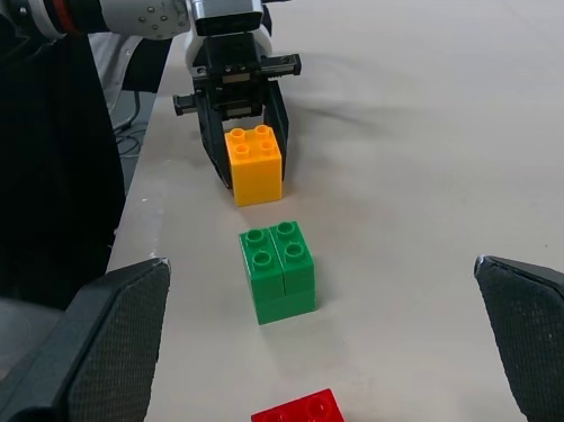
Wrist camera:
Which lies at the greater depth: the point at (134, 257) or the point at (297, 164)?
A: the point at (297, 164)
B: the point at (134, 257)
A
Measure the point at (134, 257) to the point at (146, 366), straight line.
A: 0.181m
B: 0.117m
A
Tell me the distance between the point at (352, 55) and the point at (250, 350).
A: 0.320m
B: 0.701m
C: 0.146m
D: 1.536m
A
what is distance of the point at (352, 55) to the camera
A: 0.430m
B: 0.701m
A
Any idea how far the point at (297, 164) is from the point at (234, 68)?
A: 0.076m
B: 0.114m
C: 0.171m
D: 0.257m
A
